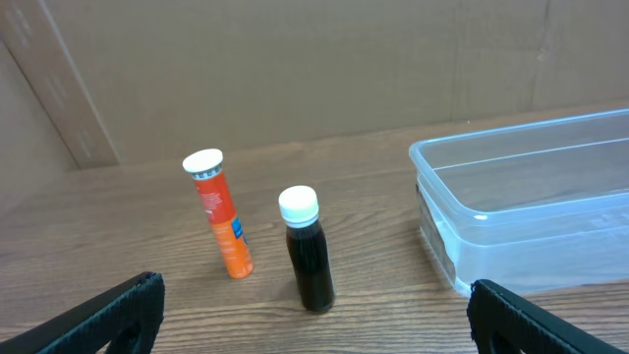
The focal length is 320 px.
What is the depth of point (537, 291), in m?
0.272
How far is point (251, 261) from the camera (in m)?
0.338
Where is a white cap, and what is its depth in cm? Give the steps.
Location: (298, 198)
Endpoints: (280, 209), (317, 203)
Apparent size = √((317 − 280)² + (209 − 203)²) = 37 px
Physical size ≈ 2.8 cm
Distance from the camera = focal length × physical size ÷ apparent size = 320 × 2.8 ÷ 37 = 24.2 cm
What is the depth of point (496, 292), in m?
0.082
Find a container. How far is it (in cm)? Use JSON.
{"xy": [523, 185], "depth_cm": 35.7}
